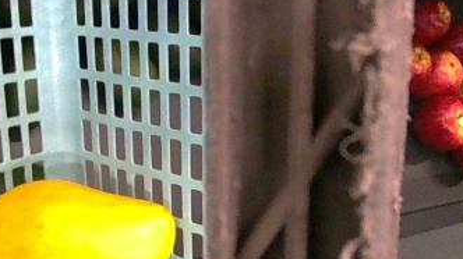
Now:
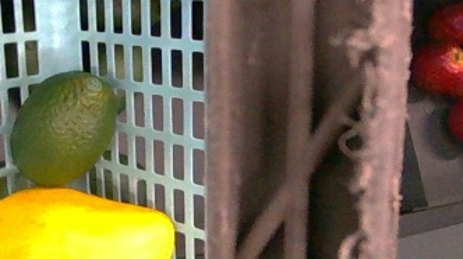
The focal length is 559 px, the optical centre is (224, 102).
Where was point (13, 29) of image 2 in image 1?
[9, 25]
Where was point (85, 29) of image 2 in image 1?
[82, 24]
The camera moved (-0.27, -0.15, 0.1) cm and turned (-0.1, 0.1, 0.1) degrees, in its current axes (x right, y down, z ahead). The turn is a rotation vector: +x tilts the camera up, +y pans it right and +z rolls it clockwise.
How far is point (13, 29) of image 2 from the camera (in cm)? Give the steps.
Same point in image 1: (9, 25)
Lens distortion: small
With the camera's turn undone = (9, 25) rotated by (0.1, -0.1, -0.1) degrees = (8, 24)
Parallax in x = 8 - 13 = -5 px, too small to triangulate
Estimated depth ≈ 33.8 cm
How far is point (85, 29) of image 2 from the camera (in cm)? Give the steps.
Same point in image 1: (82, 24)
Lens distortion: small
With the camera's turn undone = (82, 24) rotated by (0.1, -0.1, -0.1) degrees = (81, 23)
Parallax in y = 23 - 29 = -6 px, too small to triangulate
Estimated depth ≈ 34.0 cm
